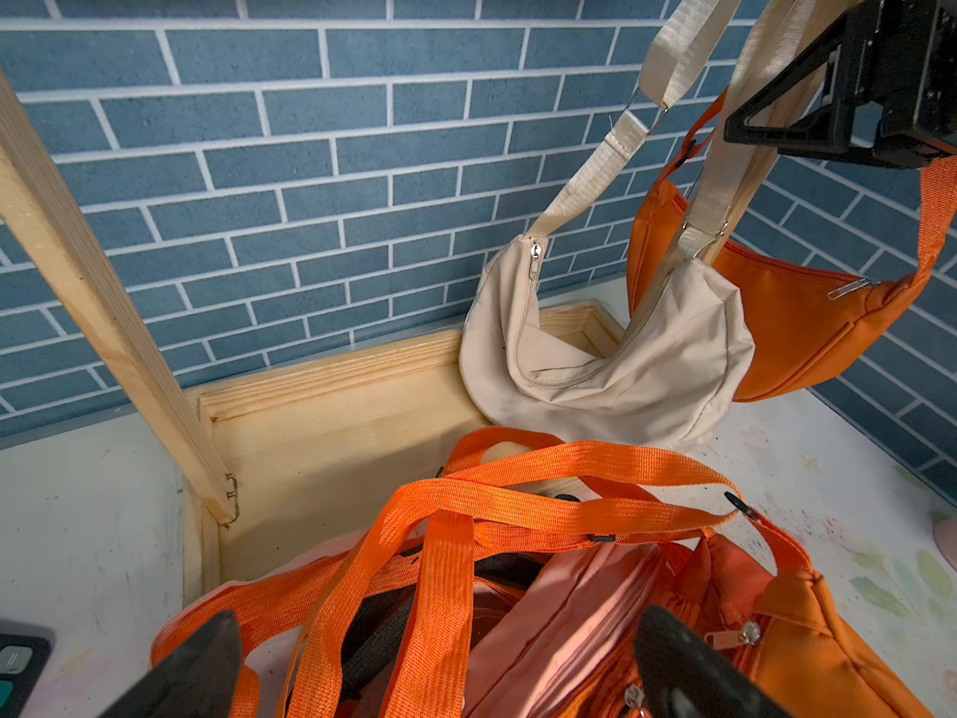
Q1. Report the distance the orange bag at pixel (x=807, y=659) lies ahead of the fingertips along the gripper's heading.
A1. Approx. 1.9 inches.

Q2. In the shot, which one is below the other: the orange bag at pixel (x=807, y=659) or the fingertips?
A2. The orange bag at pixel (x=807, y=659).

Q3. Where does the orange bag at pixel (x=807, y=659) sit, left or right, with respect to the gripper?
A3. Right.

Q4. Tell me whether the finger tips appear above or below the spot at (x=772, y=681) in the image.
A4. Above.

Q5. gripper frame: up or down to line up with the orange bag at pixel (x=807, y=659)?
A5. Down.

